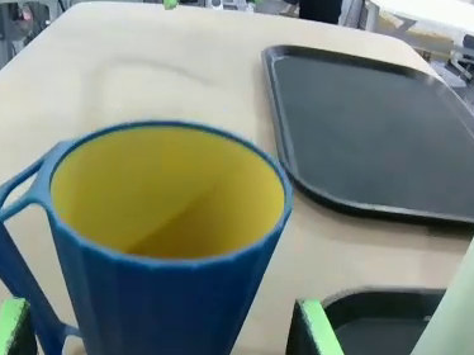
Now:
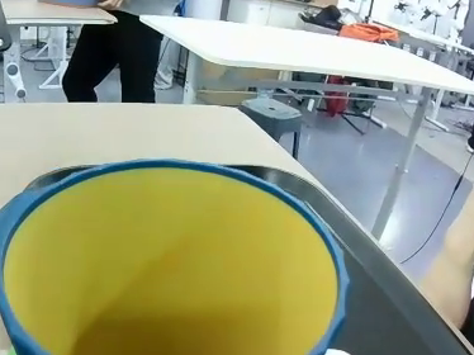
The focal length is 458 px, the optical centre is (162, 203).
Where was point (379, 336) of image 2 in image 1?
[469, 155]
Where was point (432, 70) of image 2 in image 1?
out of view
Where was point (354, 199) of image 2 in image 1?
out of view
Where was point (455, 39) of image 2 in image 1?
out of view
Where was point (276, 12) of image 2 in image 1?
out of view
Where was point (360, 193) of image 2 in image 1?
out of view
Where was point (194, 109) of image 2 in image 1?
[371, 34]
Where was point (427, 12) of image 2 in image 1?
out of view
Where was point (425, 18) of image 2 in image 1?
out of view
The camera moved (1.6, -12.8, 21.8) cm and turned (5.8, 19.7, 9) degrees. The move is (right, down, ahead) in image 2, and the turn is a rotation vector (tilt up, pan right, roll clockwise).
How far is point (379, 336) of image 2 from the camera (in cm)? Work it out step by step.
Same point in image 1: (469, 155)
Lens distortion: too large to triangulate
Depth by eye: about 26.5 cm
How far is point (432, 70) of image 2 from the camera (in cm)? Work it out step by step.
Same point in image 1: out of view, so can't triangulate
Depth by eye: about 139.1 cm
